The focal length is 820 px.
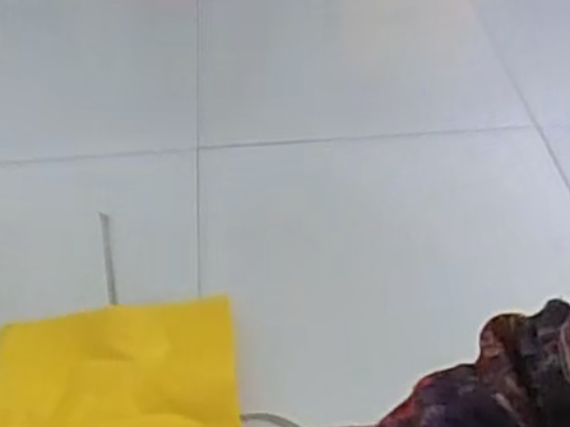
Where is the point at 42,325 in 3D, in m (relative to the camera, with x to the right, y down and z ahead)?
(-0.307, 0.142, 1.026)

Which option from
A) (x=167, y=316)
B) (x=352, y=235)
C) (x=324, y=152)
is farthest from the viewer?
(x=352, y=235)

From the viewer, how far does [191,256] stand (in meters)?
1.63

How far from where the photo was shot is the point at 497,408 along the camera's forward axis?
34.3cm

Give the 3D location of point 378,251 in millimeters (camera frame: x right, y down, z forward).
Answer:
(185, 77, 1652)

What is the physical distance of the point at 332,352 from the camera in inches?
67.15

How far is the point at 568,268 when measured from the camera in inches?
71.40

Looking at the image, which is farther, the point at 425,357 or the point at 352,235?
the point at 425,357

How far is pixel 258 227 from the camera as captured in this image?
5.000 ft

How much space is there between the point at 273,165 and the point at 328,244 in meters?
0.24

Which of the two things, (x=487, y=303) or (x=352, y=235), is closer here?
(x=352, y=235)

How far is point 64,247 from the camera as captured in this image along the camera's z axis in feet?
5.08

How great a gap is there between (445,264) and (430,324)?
0.453 feet

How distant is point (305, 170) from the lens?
1.47m

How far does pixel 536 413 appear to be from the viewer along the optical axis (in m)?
0.34

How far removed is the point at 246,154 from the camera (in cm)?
140.2

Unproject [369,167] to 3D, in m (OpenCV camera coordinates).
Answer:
(0.153, -0.083, 1.523)

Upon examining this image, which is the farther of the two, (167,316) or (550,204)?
(550,204)

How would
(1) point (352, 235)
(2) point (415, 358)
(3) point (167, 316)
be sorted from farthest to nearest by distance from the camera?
(2) point (415, 358), (1) point (352, 235), (3) point (167, 316)

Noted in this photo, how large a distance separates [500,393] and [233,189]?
44.14 inches

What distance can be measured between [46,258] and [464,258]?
844 mm

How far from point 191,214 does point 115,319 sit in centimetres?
53.8

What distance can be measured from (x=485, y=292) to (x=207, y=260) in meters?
0.63
